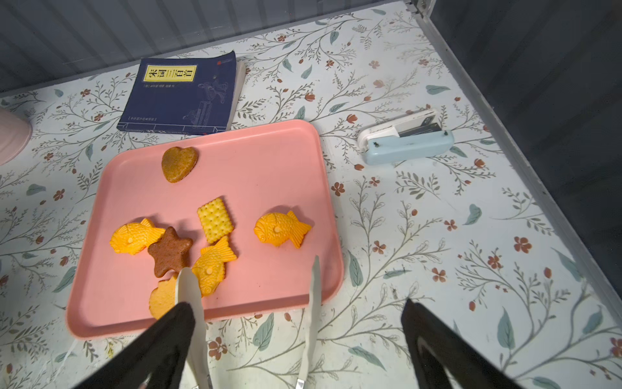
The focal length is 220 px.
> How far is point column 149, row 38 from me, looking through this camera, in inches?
16.4
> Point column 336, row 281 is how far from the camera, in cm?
22.7
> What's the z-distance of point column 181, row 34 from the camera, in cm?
42.3
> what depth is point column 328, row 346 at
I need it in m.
0.211
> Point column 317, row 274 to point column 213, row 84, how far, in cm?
30.9
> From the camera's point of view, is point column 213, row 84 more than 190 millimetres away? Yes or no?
yes
